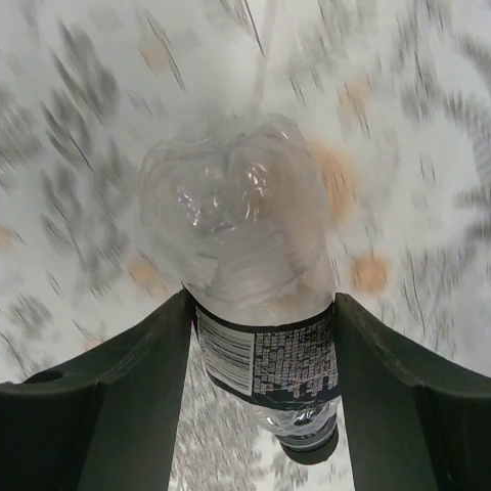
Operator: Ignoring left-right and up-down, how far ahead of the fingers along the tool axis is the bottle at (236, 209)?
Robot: About 1.1 cm, forward only.
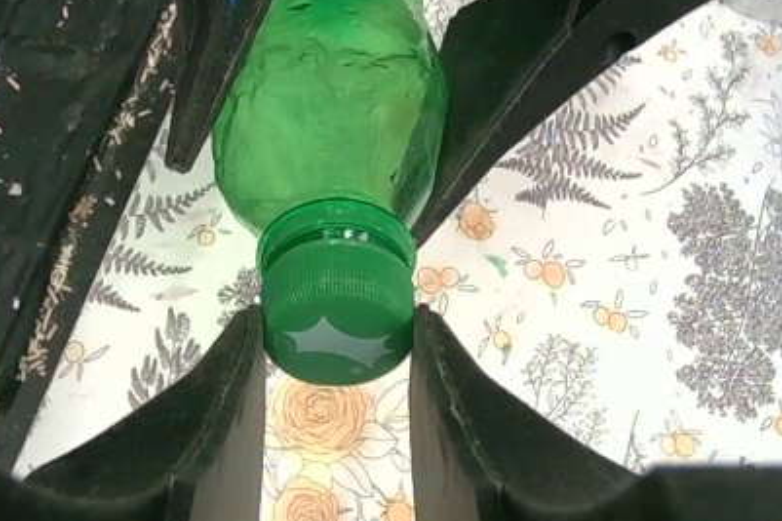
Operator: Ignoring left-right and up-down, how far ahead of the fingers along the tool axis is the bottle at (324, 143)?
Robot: About 3.6 cm, forward only.
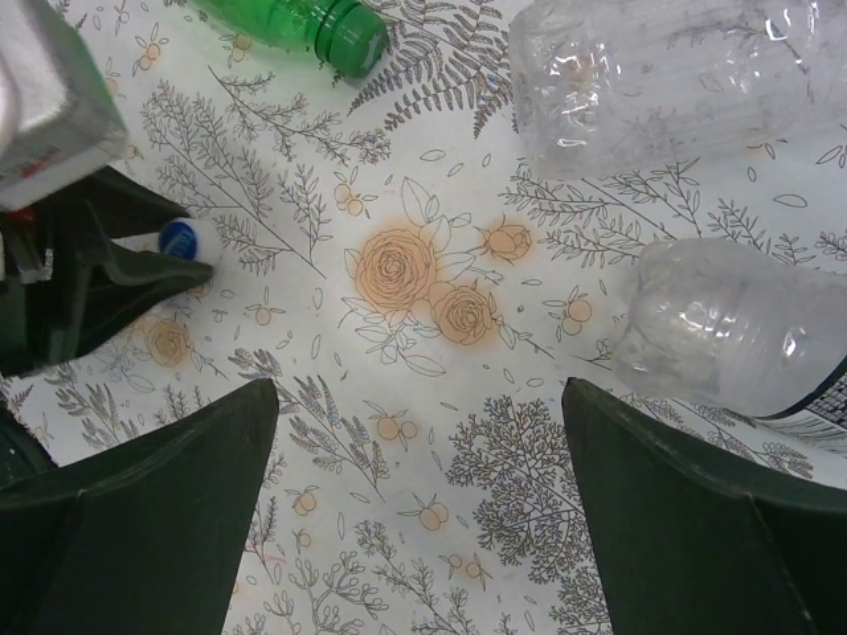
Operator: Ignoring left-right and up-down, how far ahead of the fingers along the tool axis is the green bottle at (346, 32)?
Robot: About 16.4 cm, forward only.
